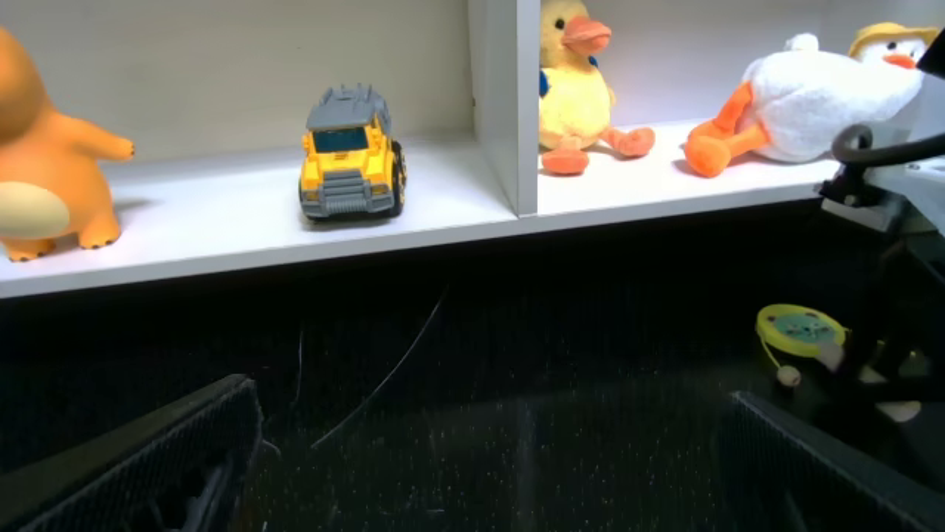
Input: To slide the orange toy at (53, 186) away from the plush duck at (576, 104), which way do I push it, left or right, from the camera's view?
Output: Left.
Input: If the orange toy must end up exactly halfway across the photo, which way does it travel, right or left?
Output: Right.
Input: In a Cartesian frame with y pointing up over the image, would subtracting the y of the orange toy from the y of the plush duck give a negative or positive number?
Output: Positive.
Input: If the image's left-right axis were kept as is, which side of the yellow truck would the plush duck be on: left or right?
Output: Right.
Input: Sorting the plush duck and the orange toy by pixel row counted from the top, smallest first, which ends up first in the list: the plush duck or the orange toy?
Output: The plush duck.
